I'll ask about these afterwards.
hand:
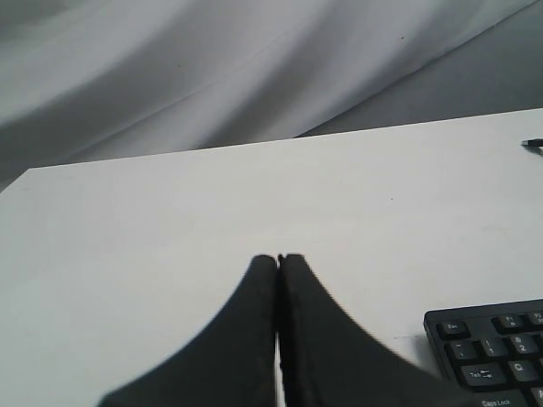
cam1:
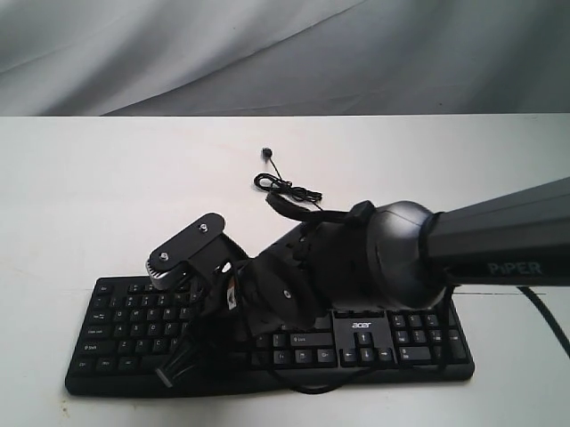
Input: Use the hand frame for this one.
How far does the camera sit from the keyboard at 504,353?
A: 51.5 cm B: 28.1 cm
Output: B
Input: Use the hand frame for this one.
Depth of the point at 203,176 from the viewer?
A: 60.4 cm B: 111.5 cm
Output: A
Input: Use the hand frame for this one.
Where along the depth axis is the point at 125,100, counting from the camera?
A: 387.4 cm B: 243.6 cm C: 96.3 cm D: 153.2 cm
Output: C
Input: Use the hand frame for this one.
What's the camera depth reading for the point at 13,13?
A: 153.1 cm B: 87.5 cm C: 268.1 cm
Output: B
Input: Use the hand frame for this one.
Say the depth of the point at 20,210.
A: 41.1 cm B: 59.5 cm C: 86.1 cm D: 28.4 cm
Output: B
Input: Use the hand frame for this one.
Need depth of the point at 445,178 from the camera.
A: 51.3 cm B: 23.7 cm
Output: A
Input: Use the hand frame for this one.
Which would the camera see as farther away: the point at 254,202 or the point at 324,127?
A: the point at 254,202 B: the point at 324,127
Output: B
